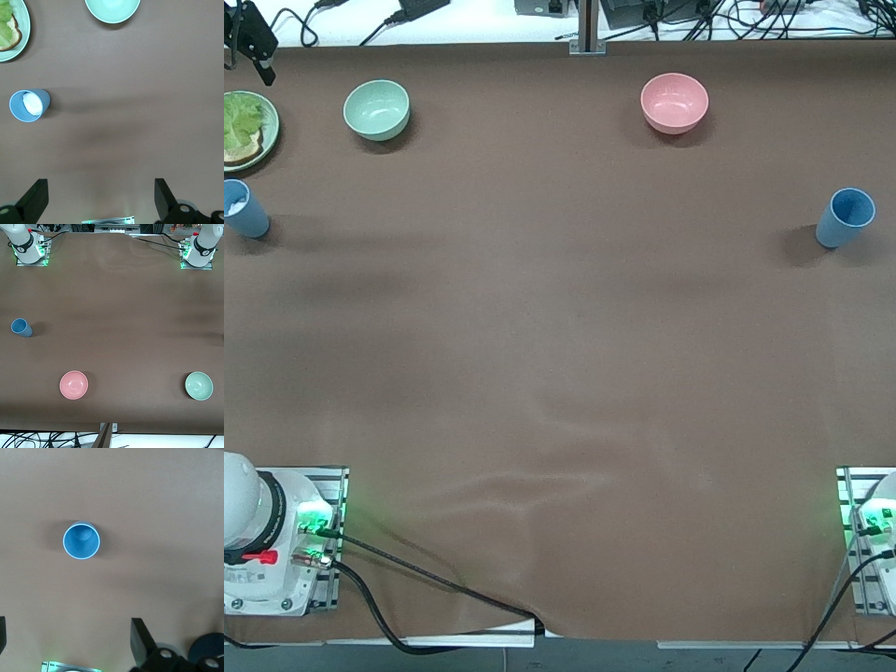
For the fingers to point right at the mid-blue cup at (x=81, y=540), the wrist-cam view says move up.
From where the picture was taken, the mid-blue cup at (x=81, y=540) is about 0.55 metres away.
